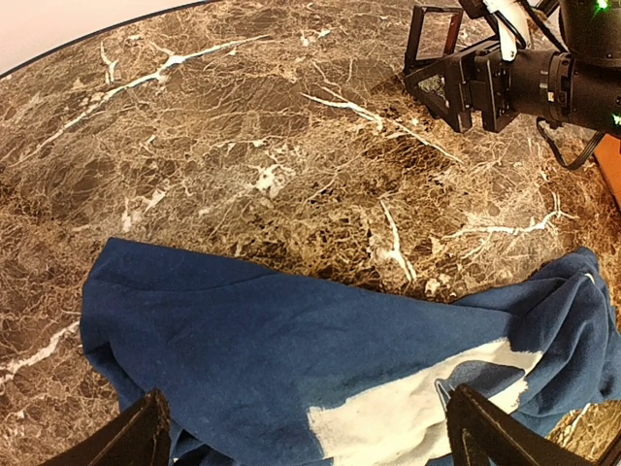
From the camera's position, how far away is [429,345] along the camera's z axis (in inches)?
8.54

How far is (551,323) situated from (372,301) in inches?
6.45

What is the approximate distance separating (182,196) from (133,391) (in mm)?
149

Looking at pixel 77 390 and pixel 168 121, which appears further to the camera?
pixel 168 121

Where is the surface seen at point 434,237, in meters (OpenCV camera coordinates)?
(0.114, 0.003, 0.273)

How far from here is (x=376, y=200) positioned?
273 mm

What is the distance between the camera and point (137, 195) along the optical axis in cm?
24.1

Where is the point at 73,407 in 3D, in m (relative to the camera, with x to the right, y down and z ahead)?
(-0.174, 0.132, 0.188)

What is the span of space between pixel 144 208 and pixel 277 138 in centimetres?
12.4

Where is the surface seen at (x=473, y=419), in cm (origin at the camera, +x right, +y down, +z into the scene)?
(4.7, 5.1, 7.4)

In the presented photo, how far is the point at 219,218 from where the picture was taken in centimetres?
24.8

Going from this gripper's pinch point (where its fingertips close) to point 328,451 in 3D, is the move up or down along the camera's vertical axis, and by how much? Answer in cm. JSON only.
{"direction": "down", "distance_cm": 7.0}

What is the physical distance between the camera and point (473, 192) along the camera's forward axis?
0.29 m

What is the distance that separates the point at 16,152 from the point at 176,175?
177mm

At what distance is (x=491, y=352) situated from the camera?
0.733ft

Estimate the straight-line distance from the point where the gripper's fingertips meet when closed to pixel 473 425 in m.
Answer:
0.05

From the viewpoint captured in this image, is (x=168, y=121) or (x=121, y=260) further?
(x=168, y=121)

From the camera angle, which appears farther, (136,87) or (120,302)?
(136,87)

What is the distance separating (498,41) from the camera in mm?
215

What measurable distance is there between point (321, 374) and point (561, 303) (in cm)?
21.8

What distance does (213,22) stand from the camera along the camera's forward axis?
0.30 meters

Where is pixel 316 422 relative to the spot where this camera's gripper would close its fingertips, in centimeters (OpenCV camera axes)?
(0.6, 5.7, 8.2)

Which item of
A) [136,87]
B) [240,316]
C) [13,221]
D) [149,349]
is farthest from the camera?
[136,87]

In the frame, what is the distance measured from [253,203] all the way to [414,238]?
0.445 feet

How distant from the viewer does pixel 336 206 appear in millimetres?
266

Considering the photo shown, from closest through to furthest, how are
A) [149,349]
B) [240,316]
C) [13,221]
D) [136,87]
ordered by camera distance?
[149,349]
[240,316]
[13,221]
[136,87]

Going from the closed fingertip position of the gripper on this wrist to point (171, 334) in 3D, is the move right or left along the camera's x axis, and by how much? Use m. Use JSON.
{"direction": "left", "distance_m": 0.076}
